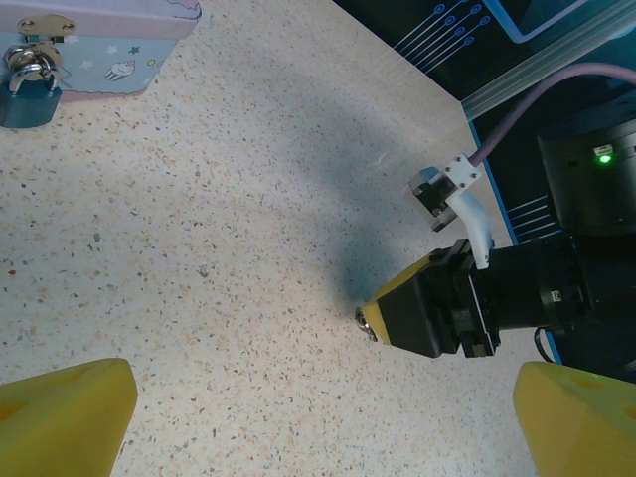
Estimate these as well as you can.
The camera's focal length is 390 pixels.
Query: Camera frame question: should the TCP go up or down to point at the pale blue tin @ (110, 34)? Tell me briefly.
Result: In the picture, up.
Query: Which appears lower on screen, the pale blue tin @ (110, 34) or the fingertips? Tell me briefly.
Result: The fingertips are lower in the camera image.
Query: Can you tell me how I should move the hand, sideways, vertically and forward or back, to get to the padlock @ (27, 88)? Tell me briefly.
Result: Travel 142 mm to the left, 53 mm up and 125 mm forward.
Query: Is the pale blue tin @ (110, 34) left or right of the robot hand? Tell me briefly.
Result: Looks like left.
